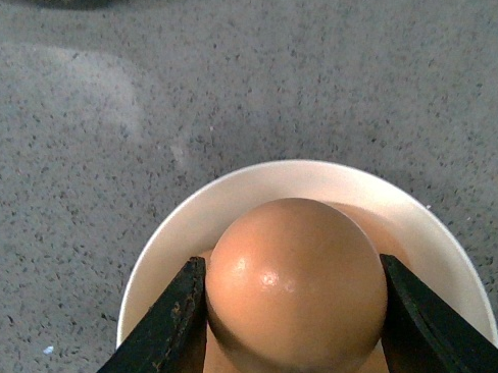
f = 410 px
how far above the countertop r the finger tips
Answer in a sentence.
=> I'd estimate 3.1 inches.
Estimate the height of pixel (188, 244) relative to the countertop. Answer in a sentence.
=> It's 1.6 inches up.
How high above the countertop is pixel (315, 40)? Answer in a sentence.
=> It's 0.0 inches up.
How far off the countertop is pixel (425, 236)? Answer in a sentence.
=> Its height is 1.7 inches.
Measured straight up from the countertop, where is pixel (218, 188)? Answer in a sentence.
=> It's 1.9 inches up.
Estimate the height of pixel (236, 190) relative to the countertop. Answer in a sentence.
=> It's 1.8 inches up.
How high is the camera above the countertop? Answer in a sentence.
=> It's 7.0 inches up.
